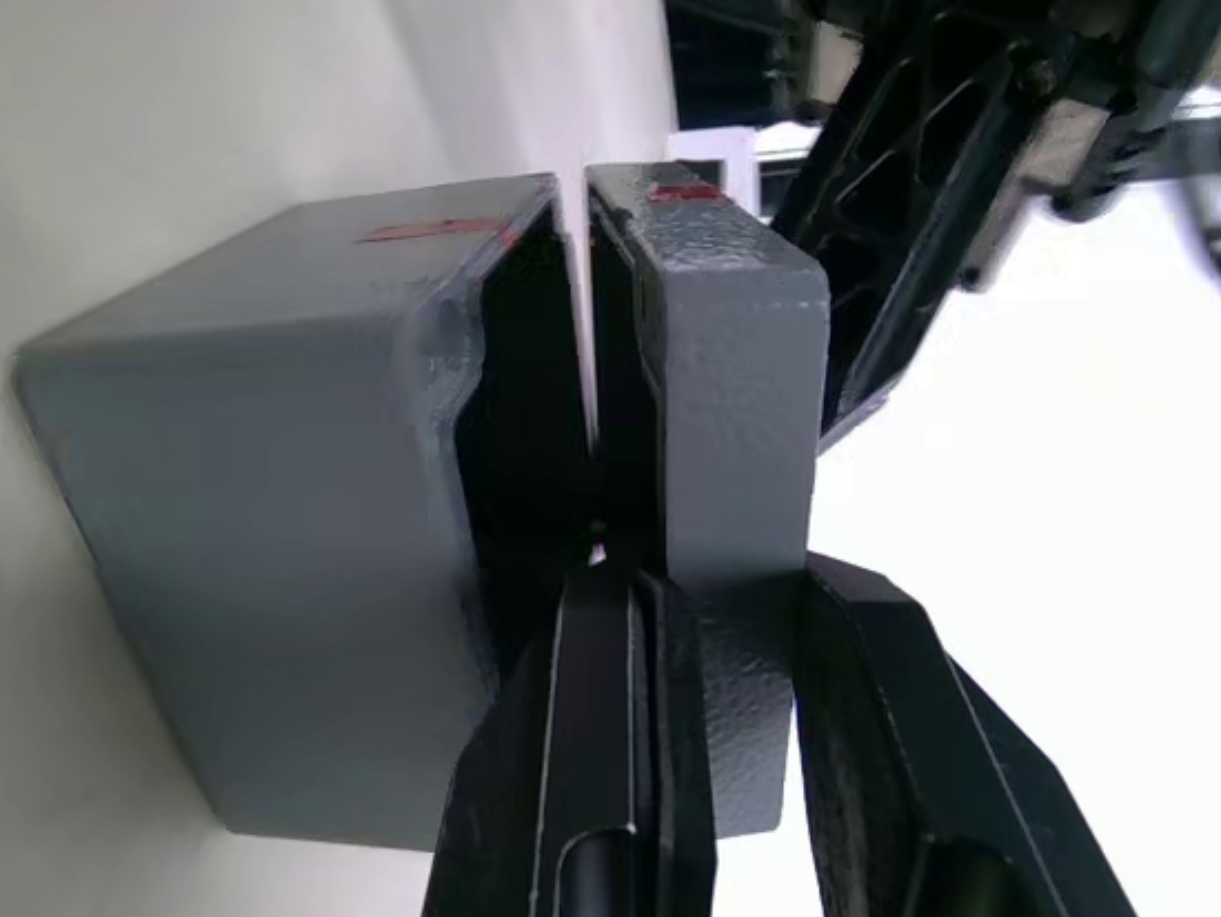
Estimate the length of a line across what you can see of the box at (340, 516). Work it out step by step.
Physical size ≈ 7.2 cm
Edge pixels: (81, 530), (808, 493)
Size in pixels = √((808 - 81)² + (530 - 493)²) = 728 px
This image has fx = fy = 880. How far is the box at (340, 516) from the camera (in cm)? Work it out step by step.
Depth = focal length · physical size / size in pixels = 880 · 7.2 / 728 = 8.7 cm
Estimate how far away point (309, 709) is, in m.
0.097
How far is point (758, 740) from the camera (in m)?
0.097
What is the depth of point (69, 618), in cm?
9.4
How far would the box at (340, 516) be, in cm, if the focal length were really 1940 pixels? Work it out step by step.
Depth = focal length · physical size / size in pixels = 1940 · 7.2 / 728 = 19.2 cm
